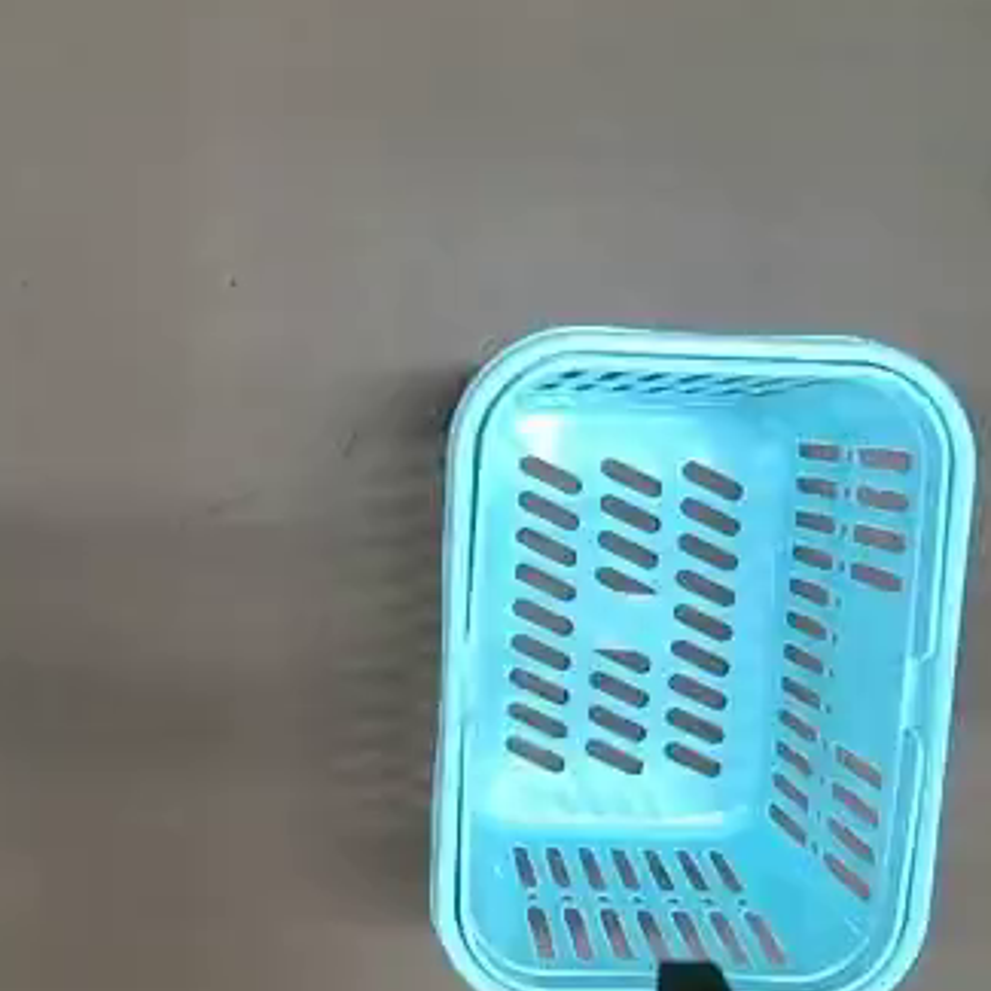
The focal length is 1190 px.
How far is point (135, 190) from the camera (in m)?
0.577
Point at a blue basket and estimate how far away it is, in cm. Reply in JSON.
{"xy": [702, 663], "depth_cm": 61.0}
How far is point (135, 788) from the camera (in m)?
0.615
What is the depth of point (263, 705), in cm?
61.0
